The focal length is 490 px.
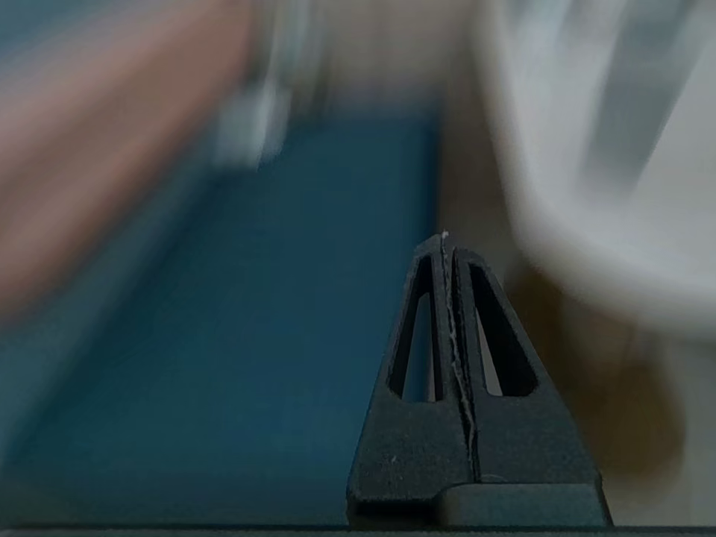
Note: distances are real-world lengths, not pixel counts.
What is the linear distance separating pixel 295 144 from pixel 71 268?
0.591 meters

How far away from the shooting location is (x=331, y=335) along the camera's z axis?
71.7 centimetres

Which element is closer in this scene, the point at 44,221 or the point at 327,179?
the point at 44,221

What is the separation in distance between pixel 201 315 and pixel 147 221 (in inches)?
10.15

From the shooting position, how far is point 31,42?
0.691 meters

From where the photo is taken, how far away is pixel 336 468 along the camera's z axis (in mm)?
565

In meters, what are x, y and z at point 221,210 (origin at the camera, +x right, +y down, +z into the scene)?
(-0.261, -0.112, 0.988)

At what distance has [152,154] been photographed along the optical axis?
2.687ft

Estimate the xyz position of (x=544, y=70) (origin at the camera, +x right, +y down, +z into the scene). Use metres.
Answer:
(0.269, -0.284, 0.684)

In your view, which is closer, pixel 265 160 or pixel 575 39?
pixel 575 39

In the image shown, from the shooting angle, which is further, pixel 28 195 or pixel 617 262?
pixel 28 195

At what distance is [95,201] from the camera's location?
68.5cm

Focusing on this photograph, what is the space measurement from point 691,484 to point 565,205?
0.851m

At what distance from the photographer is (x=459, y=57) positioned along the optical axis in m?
1.419

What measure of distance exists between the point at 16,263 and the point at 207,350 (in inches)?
9.72

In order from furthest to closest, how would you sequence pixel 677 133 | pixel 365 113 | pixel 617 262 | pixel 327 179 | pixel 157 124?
pixel 365 113 → pixel 327 179 → pixel 157 124 → pixel 677 133 → pixel 617 262

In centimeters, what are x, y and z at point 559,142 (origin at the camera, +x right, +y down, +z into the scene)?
(22.2, -13.8, 52.0)

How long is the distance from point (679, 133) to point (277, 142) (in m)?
0.867

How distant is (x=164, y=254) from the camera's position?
0.898 meters

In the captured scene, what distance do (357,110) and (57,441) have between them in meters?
0.981

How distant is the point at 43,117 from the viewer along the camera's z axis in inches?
25.10

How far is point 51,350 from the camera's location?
0.694 metres

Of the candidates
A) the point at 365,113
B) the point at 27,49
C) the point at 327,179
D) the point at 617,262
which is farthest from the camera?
the point at 365,113
